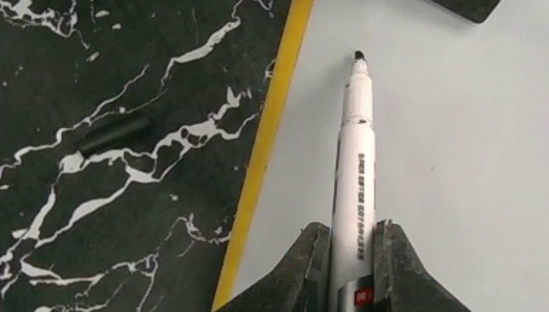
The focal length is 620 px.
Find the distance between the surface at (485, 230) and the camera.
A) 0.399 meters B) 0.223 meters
B
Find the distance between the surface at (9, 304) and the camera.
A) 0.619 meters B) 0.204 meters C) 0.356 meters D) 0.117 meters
C
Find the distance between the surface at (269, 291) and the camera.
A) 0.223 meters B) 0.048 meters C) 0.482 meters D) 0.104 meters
D
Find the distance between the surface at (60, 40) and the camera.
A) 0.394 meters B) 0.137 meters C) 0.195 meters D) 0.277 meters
A
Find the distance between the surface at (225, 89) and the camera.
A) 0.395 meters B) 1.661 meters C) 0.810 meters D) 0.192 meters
A
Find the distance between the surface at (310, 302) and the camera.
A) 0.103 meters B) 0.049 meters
A
